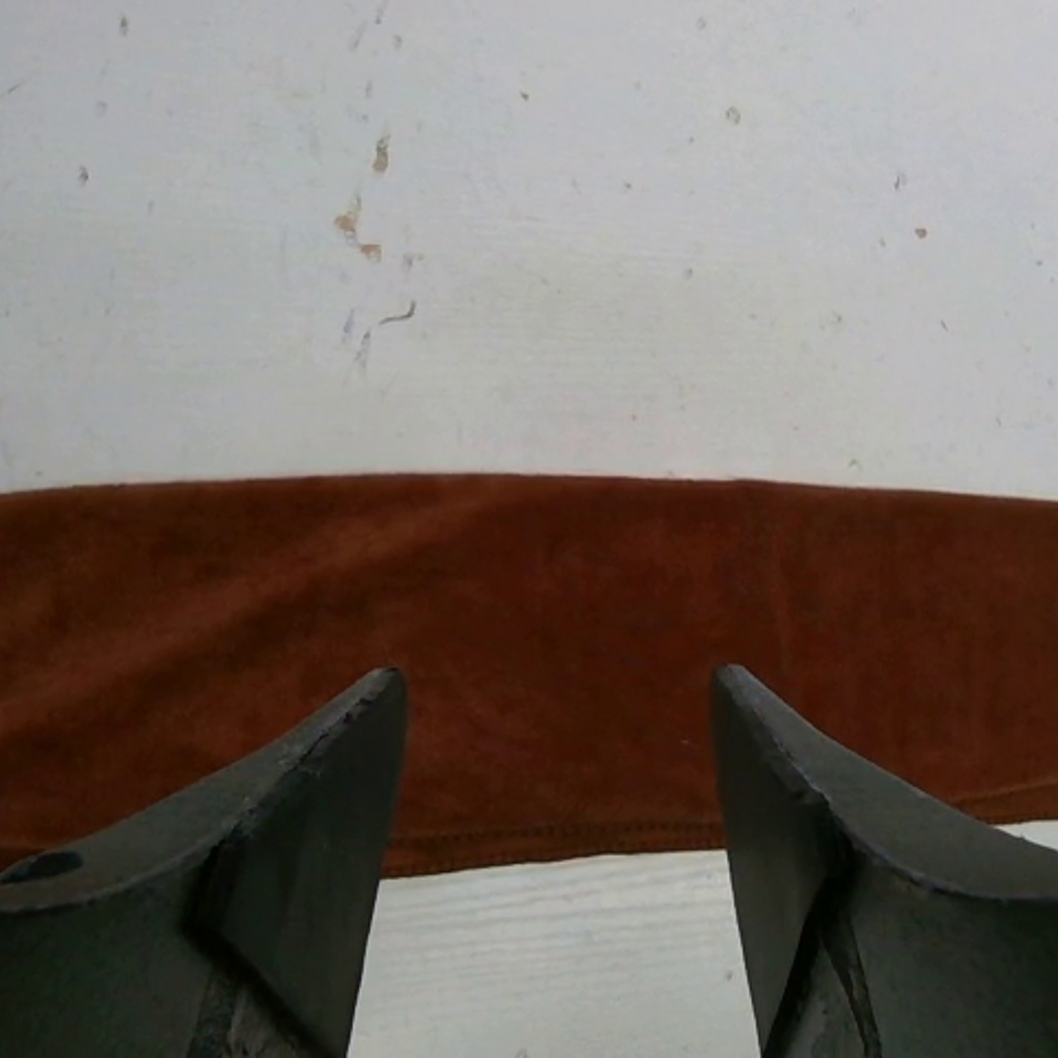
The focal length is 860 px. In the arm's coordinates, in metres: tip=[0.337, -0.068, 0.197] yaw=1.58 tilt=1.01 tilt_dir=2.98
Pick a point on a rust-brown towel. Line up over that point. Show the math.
Rust-brown towel: pixel (1037, 660)
Spot straight below the gripper: (448, 670)
Error right in the image: about 0.271 m
Error up in the image: about 0.006 m
Image right, in the arm's axes = (cos(yaw), sin(yaw)) = (cos(1.58), sin(1.58)) = (-0.009, 1.000)
Image up, in the arm's axes = (-sin(yaw), cos(yaw)) = (-1.000, -0.009)
Move = error right * image right + error up * image up = 0.271 * (-0.009, 1.000) + 0.006 * (-1.000, -0.009) = (-0.008, 0.271) m
Goal = tip + move = (0.337, -0.068) + (-0.008, 0.271) = (0.329, 0.203) m
Length of the move = sqrt((-0.008)^2 + 0.271^2) = 0.271 m
Lined up to begin with (within 0.02 m)? 0.271 >= 0.02, so no
